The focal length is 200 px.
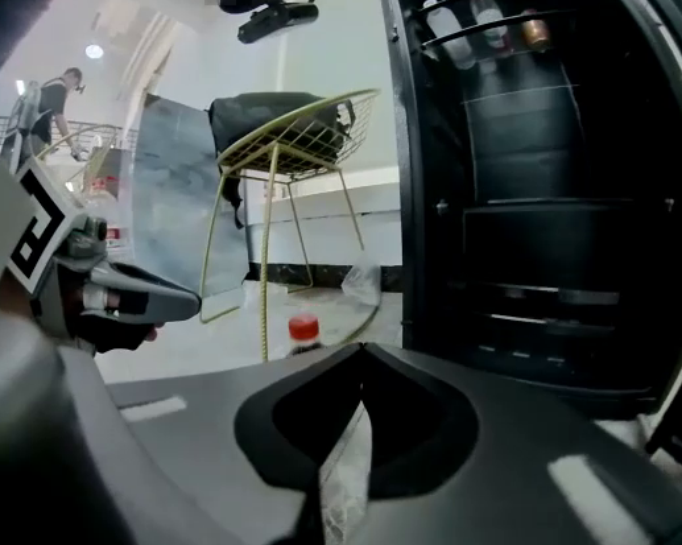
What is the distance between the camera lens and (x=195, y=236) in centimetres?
72.0

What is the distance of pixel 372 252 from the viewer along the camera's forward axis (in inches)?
28.13

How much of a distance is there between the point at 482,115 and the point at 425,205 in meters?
0.383

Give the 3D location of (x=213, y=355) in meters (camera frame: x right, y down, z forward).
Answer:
(-0.285, 0.188, 0.402)

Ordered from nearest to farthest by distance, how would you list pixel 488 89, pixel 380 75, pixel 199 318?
pixel 488 89 < pixel 199 318 < pixel 380 75

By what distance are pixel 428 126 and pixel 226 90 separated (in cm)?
160.1

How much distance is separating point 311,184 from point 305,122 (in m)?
0.586

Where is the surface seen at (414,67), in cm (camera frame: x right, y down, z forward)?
(9.6, -28.5, 18.4)

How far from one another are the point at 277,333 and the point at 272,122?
0.475 meters

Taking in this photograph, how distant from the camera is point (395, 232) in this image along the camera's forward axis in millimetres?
661

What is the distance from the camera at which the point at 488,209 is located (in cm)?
29.1

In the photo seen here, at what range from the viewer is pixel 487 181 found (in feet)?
1.195

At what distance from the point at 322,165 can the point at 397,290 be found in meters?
0.483

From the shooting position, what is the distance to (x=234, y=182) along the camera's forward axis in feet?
1.979

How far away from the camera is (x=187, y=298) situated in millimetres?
170

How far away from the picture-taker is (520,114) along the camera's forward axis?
0.870ft

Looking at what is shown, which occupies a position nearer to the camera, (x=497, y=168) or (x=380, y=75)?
(x=497, y=168)

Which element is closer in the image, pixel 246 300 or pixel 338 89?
pixel 246 300

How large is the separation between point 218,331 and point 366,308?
0.425 metres

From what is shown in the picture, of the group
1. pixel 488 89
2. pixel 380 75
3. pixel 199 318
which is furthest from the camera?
pixel 380 75

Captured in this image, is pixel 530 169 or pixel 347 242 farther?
pixel 347 242

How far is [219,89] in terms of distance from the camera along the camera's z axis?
1.008 metres

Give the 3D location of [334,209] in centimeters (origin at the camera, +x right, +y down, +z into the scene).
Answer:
(-2.8, -23.9, 73.5)
